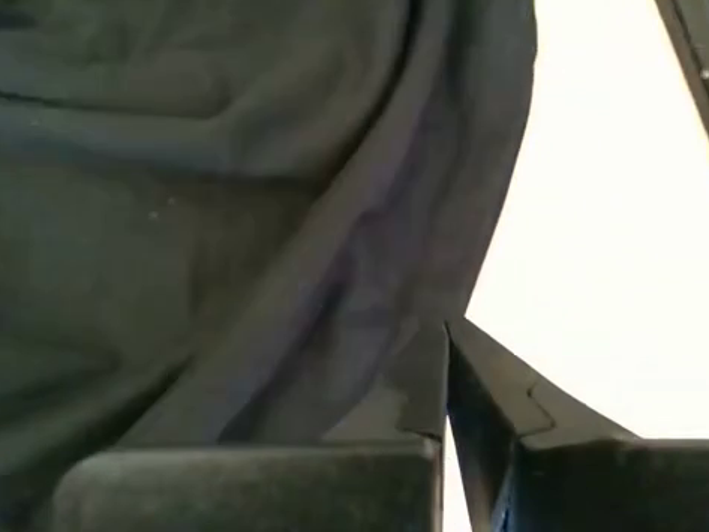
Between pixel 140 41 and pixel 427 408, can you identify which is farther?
pixel 140 41

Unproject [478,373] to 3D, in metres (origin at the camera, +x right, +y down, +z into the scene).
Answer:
(0.020, 0.017, 0.076)

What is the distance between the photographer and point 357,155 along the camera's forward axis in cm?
16.0

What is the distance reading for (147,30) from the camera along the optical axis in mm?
163

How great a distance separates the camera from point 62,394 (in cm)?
15.8

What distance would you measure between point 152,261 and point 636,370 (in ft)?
0.569

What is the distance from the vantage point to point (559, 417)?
6.1 cm

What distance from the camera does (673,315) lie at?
0.559ft

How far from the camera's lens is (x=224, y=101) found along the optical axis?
16.0cm

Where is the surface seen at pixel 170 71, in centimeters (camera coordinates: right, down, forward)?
(-5.9, -6.2, 16.0)

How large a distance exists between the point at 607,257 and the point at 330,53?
12.1cm

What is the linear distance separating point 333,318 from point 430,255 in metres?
0.039

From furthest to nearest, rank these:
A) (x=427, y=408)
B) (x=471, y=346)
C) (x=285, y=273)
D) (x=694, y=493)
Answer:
(x=285, y=273), (x=471, y=346), (x=427, y=408), (x=694, y=493)

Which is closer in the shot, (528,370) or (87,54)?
(528,370)

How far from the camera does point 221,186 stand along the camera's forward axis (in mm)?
163

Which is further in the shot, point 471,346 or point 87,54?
point 87,54

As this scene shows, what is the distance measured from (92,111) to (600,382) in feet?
0.642

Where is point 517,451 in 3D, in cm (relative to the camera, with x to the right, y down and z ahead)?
(2.0, 2.3, 5.9)

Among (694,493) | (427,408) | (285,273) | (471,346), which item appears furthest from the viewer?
(285,273)

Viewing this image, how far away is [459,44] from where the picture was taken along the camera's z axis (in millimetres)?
165

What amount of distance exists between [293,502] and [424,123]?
0.486 feet

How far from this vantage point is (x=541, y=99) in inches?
6.59

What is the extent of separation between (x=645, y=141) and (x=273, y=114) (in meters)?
0.131
